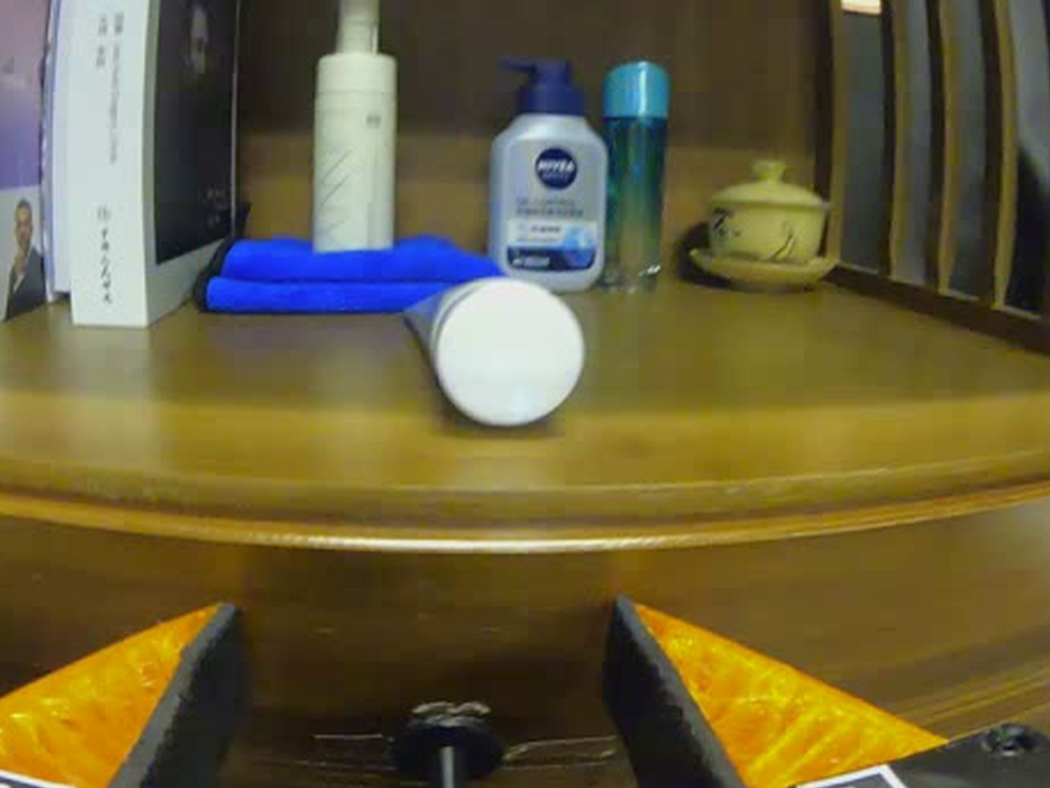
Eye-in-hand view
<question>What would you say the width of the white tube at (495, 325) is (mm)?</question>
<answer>~37 millimetres</answer>
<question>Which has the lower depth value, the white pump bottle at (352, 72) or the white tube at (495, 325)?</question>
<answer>The white tube</answer>
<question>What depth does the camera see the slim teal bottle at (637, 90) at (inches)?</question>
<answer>~14.7 inches</answer>
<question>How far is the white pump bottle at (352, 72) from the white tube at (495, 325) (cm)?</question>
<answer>~24.1 centimetres</answer>
